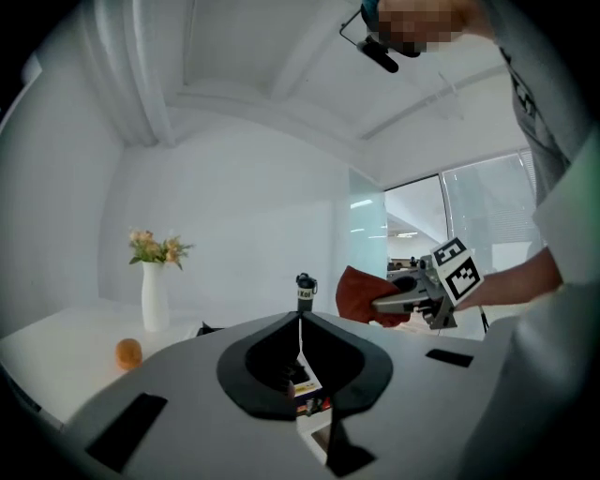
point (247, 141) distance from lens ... 1.19 metres
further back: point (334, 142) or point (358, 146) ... point (358, 146)
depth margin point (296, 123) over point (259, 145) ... 0.27 metres
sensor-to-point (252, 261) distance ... 1.15 metres
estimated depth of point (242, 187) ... 1.15 metres
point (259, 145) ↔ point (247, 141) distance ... 0.13 metres
